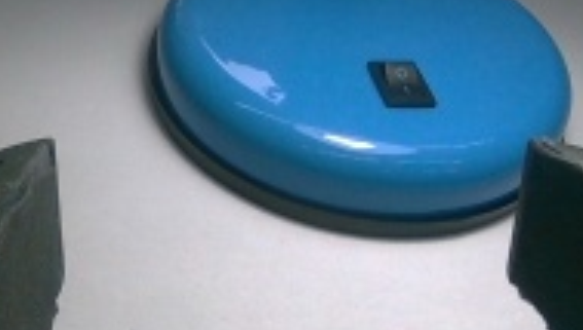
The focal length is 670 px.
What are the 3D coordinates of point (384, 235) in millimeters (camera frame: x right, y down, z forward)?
(25, 20, 192)

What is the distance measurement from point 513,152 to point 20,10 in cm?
18.0

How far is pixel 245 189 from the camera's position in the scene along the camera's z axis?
0.19 metres

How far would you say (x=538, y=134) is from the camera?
0.20m

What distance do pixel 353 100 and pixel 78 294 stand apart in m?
0.09

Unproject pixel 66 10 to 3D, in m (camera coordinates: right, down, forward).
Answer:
(-0.086, -0.059, 0.249)

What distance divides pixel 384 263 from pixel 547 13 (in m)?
0.17

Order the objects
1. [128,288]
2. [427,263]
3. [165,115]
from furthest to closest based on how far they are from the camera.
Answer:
[165,115] > [427,263] > [128,288]

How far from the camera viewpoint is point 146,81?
0.23 metres

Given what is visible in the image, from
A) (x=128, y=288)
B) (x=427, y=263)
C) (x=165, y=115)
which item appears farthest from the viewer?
(x=165, y=115)

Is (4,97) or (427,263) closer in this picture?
(427,263)

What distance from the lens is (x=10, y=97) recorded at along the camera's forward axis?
0.21 meters

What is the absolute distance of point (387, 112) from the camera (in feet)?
0.64

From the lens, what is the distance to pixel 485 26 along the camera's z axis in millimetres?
235

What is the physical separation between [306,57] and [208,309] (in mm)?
86

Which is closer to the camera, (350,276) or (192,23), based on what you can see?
(350,276)

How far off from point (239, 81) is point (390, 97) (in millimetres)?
44

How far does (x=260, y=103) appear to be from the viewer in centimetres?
19.1

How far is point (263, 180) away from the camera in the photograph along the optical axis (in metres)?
0.19

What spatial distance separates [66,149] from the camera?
19.6 centimetres

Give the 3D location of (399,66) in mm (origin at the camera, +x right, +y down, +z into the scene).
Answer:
(32, -30, 208)

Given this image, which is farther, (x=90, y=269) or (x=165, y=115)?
(x=165, y=115)

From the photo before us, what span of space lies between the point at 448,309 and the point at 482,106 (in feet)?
0.21
